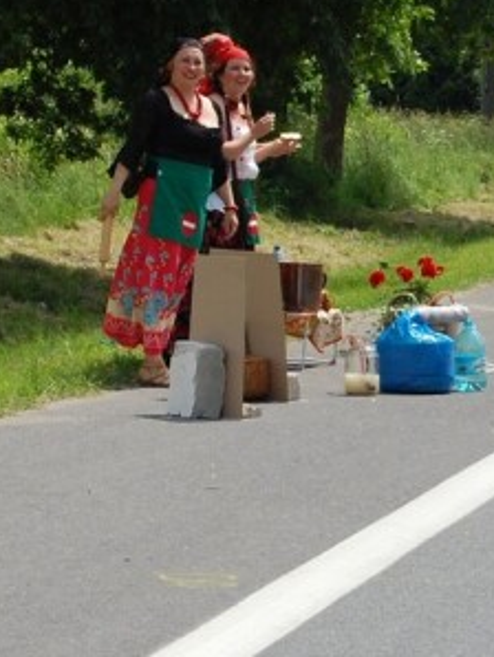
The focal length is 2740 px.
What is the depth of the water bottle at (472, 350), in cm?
1456.2
